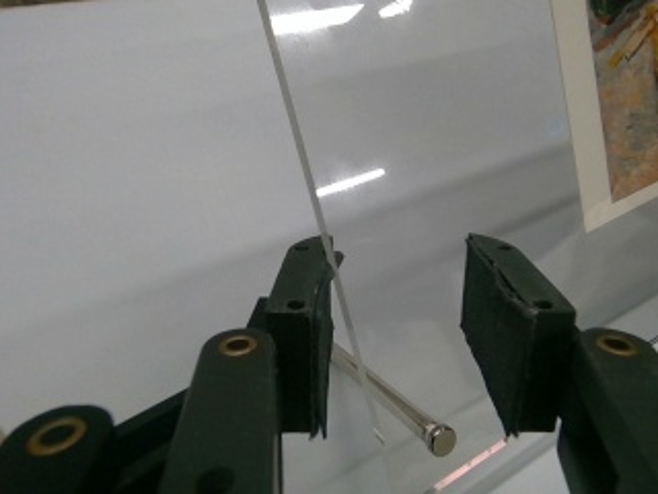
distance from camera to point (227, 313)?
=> 0.181 metres
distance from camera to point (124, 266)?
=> 0.195 metres
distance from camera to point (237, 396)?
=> 0.062 metres
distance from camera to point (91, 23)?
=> 0.341 metres
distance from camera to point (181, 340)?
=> 0.173 metres
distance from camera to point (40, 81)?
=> 0.286 metres
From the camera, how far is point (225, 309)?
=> 0.183 metres
